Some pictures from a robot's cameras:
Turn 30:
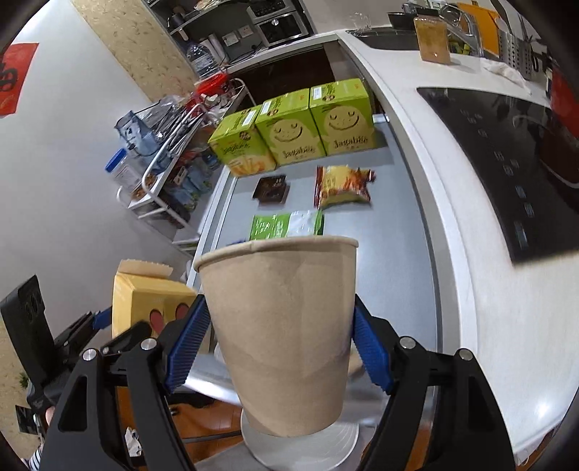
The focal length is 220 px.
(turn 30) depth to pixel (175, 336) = 76 mm
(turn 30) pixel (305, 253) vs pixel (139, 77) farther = pixel (139, 77)
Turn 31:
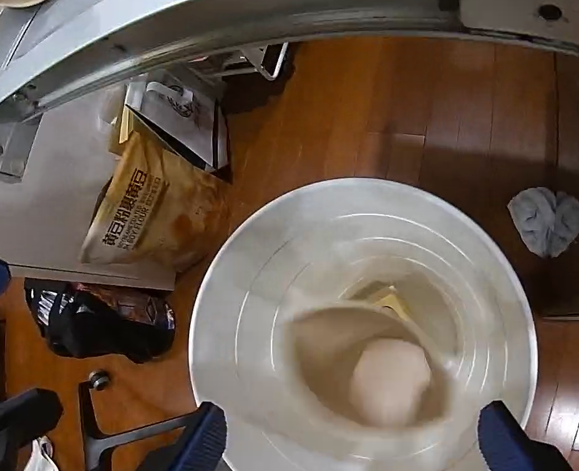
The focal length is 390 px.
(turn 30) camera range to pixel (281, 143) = 395 mm
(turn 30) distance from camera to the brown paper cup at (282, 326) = 78 mm
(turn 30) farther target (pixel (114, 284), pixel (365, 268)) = pixel (365, 268)
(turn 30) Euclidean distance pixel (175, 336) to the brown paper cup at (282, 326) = 43 mm
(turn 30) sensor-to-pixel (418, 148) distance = 181 mm
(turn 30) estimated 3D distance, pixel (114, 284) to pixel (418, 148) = 353 mm
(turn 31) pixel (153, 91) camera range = 718 mm
